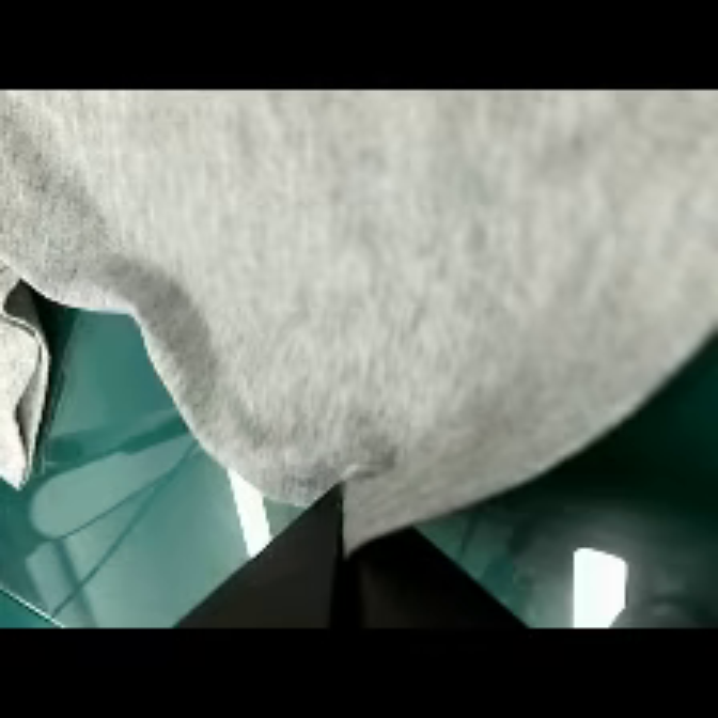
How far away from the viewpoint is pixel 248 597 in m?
0.112

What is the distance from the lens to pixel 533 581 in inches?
6.44

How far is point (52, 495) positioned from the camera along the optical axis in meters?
0.299

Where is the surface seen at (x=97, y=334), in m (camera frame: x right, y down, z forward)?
(-0.066, -0.020, 0.226)

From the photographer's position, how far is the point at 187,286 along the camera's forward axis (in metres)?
0.177

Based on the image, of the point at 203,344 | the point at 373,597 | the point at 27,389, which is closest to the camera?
the point at 373,597

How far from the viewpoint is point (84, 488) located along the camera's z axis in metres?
0.279

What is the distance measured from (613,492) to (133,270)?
0.122 meters

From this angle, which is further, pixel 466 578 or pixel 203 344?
pixel 203 344

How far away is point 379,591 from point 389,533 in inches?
0.86

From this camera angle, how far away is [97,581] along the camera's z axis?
31.0 cm

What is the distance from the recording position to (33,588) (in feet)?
1.181

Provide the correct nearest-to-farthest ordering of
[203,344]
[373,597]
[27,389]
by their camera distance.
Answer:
[373,597] → [203,344] → [27,389]

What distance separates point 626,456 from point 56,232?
0.147 m

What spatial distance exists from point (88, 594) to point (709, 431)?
26.9cm

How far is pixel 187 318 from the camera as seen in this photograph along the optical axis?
0.178m

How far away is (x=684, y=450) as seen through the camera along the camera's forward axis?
131 mm

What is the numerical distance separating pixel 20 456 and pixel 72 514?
31 mm

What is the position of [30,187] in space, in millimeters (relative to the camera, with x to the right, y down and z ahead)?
(-73, -55, 191)

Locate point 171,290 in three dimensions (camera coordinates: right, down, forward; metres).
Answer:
(-0.034, -0.026, 0.179)

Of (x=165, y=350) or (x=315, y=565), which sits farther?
(x=165, y=350)

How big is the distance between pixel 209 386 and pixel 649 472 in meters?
0.098

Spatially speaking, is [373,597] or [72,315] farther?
[72,315]
